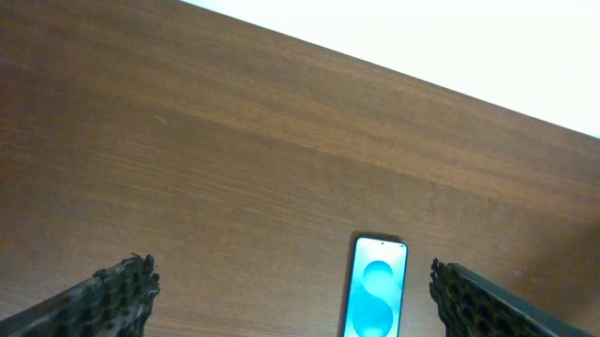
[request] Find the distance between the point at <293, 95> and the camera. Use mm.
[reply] roughly 426 millimeters
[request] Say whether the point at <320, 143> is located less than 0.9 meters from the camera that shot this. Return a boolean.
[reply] true
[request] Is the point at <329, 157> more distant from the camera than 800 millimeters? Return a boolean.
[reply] false
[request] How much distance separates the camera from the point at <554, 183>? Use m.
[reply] roughly 0.492 meters
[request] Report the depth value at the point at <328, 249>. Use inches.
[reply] roughly 16.0 inches
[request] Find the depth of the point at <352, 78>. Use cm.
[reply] roughly 44.6 centimeters
